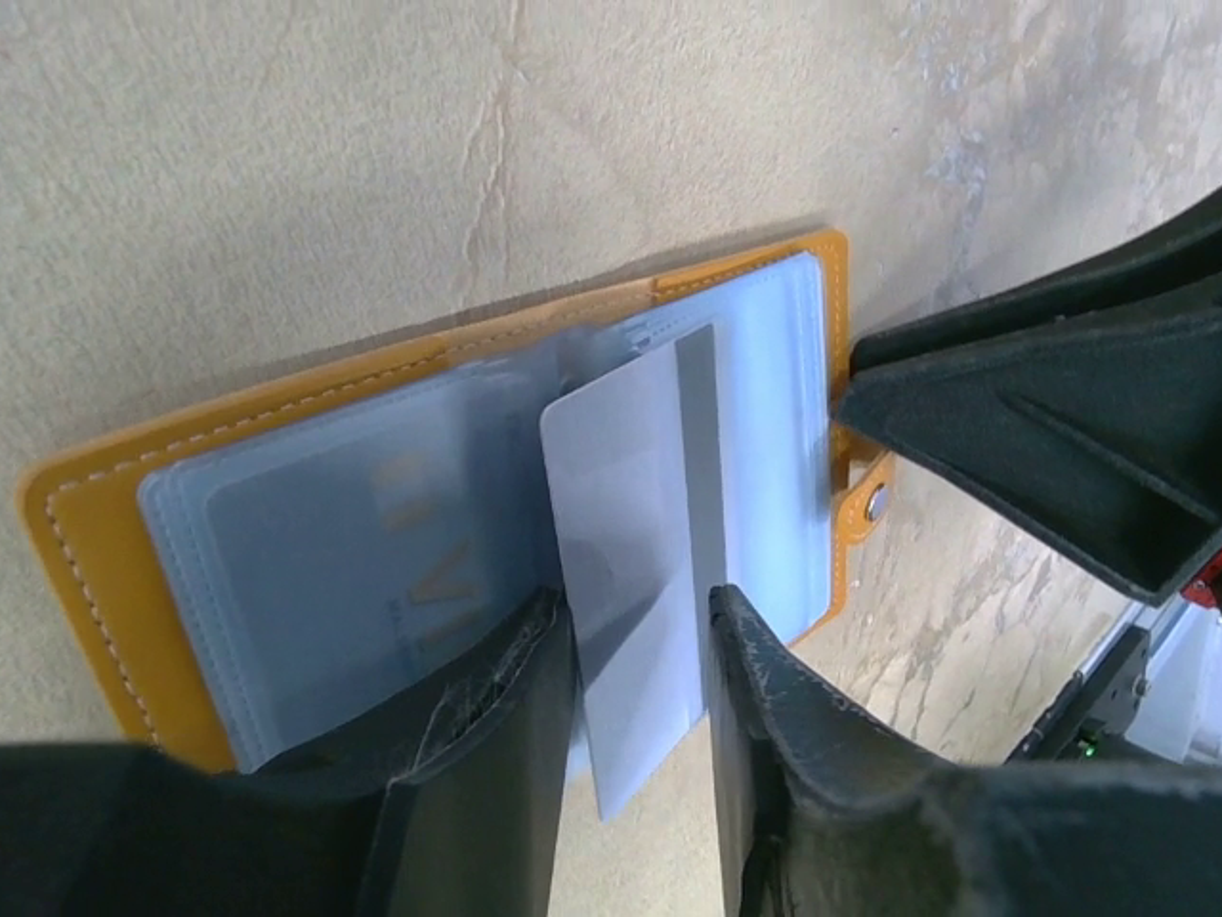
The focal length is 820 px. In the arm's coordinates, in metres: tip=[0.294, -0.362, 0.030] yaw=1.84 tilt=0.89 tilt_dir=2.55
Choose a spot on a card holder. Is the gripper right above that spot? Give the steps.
Card holder: at (77, 495)
Spot straight below the gripper: (610, 590)
Gap right in the image ~ -0.076 m
Gap up in the image ~ 0.034 m
Image right, in the arm's axes = (cos(yaw), sin(yaw)) = (cos(1.84), sin(1.84)) = (-0.266, 0.964)
Image up, in the arm's axes = (-sin(yaw), cos(yaw)) = (-0.964, -0.266)
Move = gap right * image right + gap up * image up = -0.076 * (-0.266, 0.964) + 0.034 * (-0.964, -0.266) = (-0.013, -0.082) m
Goal = tip + move = (0.294, -0.362) + (-0.013, -0.082) = (0.281, -0.444) m
Length of the move = sqrt((-0.013)**2 + (-0.082)**2) = 0.083 m
Lined up (within 0.02 m)? 0.083 >= 0.02, so no
